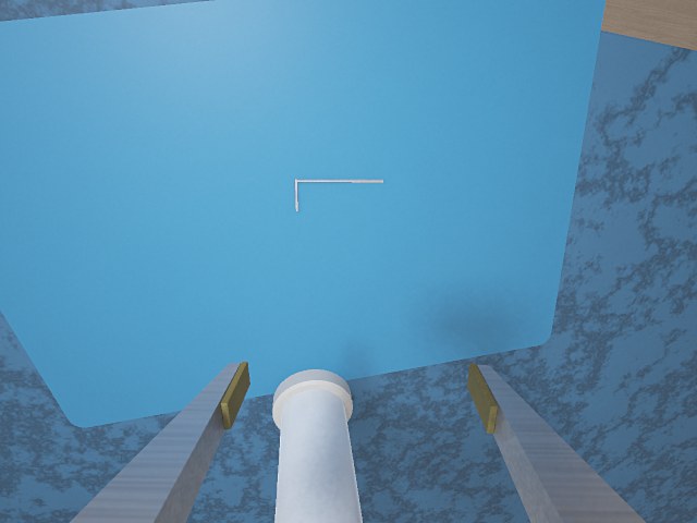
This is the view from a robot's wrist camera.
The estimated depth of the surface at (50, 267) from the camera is 32 cm.
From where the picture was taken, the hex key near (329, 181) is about 32 cm away.
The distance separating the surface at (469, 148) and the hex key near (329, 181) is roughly 13 cm.
